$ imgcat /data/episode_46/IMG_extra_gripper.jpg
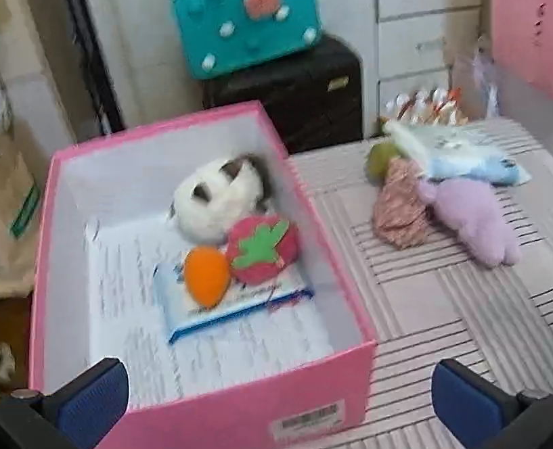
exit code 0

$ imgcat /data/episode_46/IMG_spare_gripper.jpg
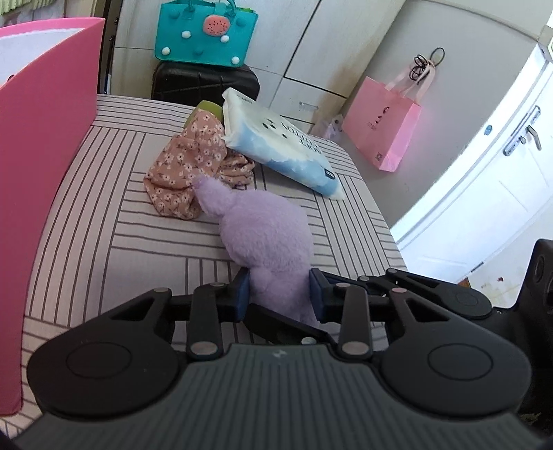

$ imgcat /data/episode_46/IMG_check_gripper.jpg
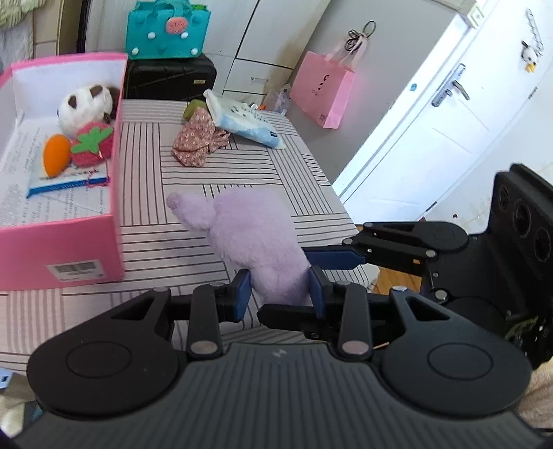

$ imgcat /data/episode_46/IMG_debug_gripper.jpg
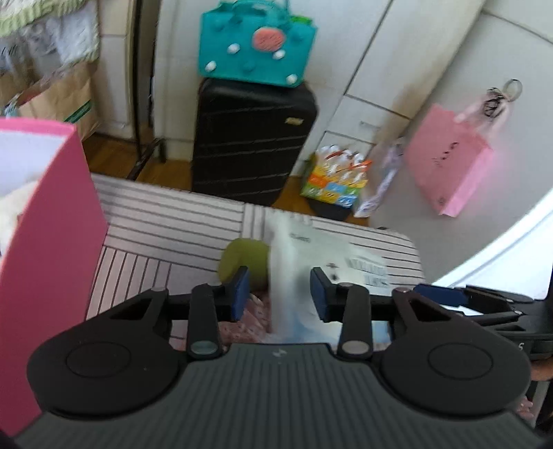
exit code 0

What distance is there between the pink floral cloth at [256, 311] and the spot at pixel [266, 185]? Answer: Approximately 31.3 in.
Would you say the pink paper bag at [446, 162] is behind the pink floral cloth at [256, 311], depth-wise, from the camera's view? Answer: Yes.
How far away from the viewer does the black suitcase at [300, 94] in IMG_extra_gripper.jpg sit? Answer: Approximately 42.0 in.
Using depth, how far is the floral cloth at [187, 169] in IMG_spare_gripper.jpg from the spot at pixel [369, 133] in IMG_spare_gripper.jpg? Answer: Approximately 32.5 in.
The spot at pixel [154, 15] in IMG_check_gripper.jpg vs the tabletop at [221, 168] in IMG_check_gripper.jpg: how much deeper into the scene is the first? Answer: Approximately 8.7 in.
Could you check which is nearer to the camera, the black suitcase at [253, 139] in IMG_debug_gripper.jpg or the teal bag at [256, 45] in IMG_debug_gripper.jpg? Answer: The teal bag.
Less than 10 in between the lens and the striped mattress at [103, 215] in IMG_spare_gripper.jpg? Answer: Yes.
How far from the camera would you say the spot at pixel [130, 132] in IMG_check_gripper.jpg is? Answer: Approximately 13.0 in.
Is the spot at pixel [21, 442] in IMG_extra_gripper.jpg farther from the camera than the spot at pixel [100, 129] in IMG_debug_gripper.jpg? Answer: No.
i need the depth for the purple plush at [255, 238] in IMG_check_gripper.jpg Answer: Approximately 5.9 in.
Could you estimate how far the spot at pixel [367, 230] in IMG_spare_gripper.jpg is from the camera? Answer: Approximately 10.7 in.
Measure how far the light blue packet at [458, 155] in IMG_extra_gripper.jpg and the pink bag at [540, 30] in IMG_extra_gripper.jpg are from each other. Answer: Approximately 29.1 in.
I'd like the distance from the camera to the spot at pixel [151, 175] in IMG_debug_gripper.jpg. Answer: Approximately 39.6 in.
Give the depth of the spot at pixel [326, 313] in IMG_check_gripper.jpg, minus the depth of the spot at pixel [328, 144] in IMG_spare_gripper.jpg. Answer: -10.4 in.
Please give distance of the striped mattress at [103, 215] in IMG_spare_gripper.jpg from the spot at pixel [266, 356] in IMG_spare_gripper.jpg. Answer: Approximately 6.5 in.
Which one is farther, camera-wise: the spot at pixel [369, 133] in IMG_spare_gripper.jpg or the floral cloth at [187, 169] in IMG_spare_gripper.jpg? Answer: The spot at pixel [369, 133] in IMG_spare_gripper.jpg.
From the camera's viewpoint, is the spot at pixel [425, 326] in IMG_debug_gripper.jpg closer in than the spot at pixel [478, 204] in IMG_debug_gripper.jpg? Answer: Yes.
